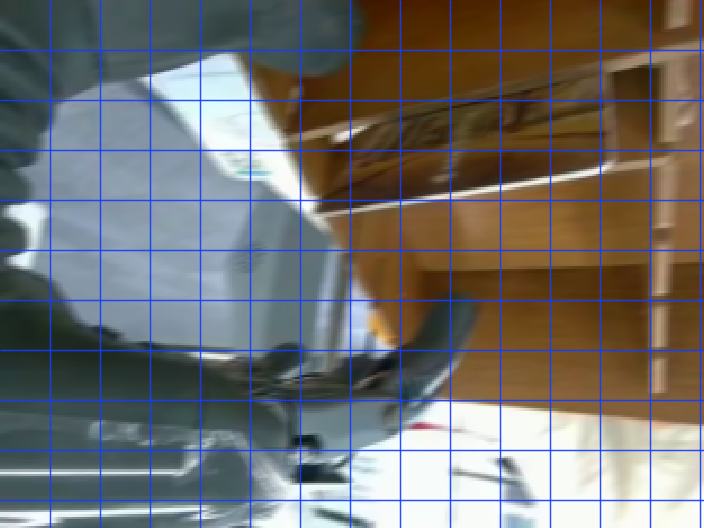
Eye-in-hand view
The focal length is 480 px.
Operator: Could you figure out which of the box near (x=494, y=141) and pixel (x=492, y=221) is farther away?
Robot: pixel (x=492, y=221)
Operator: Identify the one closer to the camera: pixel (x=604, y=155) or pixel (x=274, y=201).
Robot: pixel (x=604, y=155)
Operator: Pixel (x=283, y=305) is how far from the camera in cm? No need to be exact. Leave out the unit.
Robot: 116
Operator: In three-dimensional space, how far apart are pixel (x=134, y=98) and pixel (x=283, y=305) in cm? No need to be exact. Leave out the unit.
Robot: 89
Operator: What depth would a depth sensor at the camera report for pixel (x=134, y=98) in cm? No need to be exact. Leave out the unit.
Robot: 151
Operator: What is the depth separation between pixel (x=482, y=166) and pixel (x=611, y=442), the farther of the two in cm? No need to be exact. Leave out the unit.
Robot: 52
